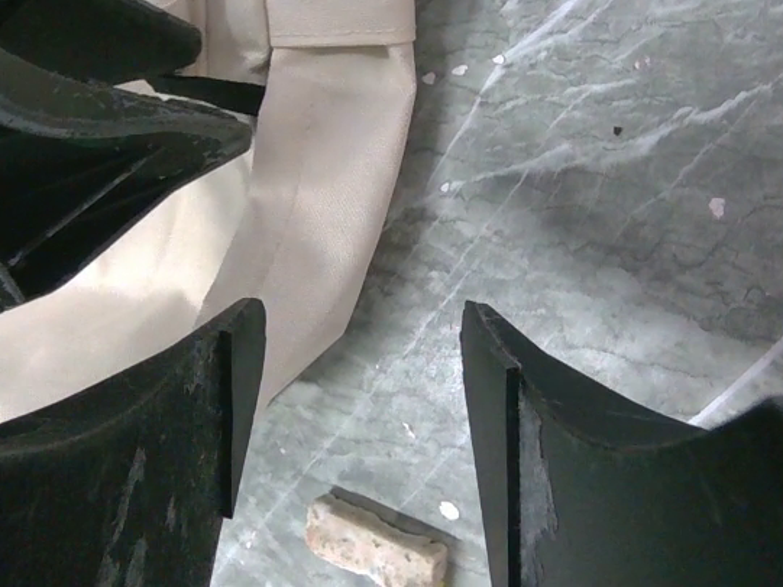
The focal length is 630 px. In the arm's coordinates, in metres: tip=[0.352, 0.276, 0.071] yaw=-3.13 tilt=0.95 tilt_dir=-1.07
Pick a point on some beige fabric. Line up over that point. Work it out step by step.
Beige fabric: at (262, 233)
Where the gripper would land: (478, 283)
Gap right in the picture ≈ -0.056 m
Gap up in the picture ≈ 0.017 m
Picture right, in the arm's axes = (cos(yaw), sin(yaw)) = (cos(-3.13), sin(-3.13)) = (-1.000, -0.012)
Picture up, in the arm's axes = (-sin(yaw), cos(yaw)) = (0.012, -1.000)
Move = gap right · picture right + gap up · picture up = -0.056 · (-1.000, -0.012) + 0.017 · (0.012, -1.000) = (0.056, -0.016) m
Goal = tip + move = (0.352, 0.276) + (0.056, -0.016) = (0.408, 0.260) m
Distance to move = √(0.056² + (-0.016)²) = 0.058 m
Lined up to begin with (within 0.02 m)? 0.058 ≥ 0.02, so no
